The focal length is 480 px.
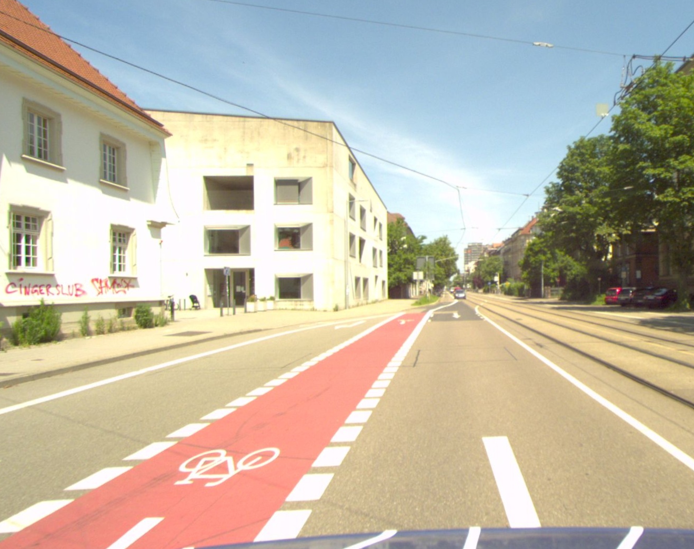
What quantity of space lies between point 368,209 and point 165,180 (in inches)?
1150

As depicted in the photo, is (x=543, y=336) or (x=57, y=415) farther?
(x=543, y=336)

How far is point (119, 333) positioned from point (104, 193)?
16.2ft

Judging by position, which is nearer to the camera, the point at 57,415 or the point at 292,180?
the point at 57,415

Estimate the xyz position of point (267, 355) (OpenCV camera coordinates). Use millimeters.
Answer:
(-1909, 2177, 13767)

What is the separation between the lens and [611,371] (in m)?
8.13

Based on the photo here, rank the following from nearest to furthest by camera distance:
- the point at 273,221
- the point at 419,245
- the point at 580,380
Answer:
the point at 580,380, the point at 273,221, the point at 419,245

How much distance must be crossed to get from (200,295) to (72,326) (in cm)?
2065

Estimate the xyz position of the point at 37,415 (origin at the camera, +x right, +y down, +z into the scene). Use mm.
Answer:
(-4312, 2092, 8468)

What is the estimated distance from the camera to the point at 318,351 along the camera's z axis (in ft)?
45.2

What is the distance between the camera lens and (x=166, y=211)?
2237 centimetres

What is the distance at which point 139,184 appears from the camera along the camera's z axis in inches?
847

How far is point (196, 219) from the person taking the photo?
38.0 meters

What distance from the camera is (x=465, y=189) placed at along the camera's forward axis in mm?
20945

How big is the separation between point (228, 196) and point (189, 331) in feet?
73.4

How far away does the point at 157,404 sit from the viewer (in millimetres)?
8523

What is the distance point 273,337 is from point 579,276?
42.0 metres

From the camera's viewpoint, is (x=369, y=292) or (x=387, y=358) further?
(x=369, y=292)

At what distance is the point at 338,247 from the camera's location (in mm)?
36790

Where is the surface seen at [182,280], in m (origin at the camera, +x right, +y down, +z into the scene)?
(-10.79, 0.47, 38.16)

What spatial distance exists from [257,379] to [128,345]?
317 inches

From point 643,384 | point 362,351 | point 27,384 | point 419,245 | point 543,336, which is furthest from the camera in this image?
point 419,245

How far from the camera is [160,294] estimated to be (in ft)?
74.0
